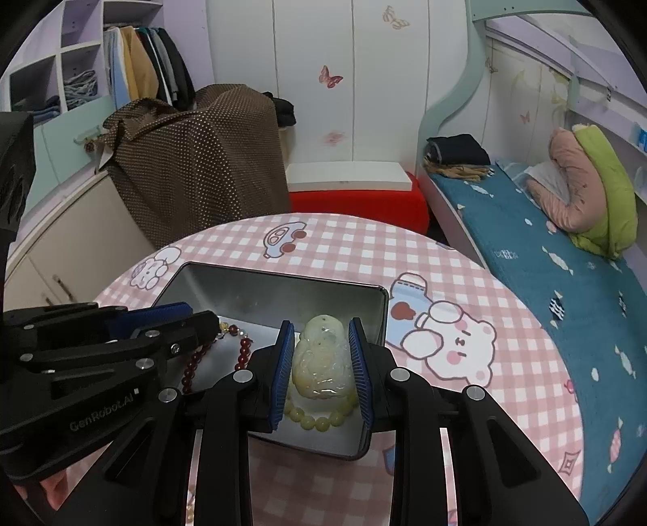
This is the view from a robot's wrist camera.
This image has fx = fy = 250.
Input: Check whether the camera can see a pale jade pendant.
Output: yes
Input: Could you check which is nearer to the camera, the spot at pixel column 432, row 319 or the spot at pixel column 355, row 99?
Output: the spot at pixel column 432, row 319
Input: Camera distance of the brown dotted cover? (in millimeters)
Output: about 591 millimetres
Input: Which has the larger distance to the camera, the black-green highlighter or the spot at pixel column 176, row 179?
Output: can't see any black-green highlighter
